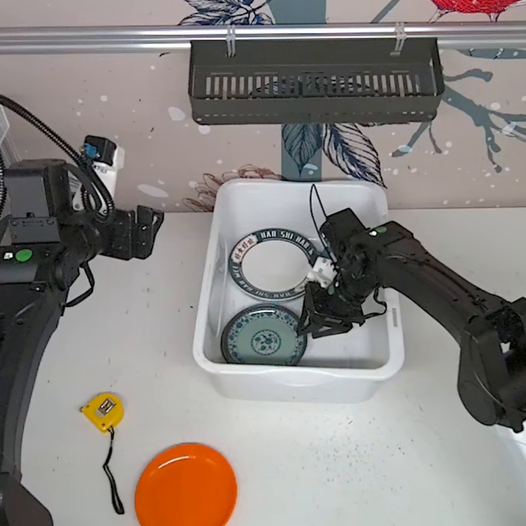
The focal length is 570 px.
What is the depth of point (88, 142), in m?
0.687
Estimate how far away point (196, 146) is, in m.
1.144
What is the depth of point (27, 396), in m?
0.503
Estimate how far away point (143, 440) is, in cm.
91.6
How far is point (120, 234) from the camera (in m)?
0.711
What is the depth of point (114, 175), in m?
0.703
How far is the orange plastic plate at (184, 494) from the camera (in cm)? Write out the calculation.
Physical size: about 15.3 cm
Edges: (139, 472), (230, 517)
Size in the image = sqrt((230 - 139)^2 + (517 - 472)^2) = 102 px
Depth = focal length * physical size / size in the image = 570 * 15.3 / 102 = 85.5 cm
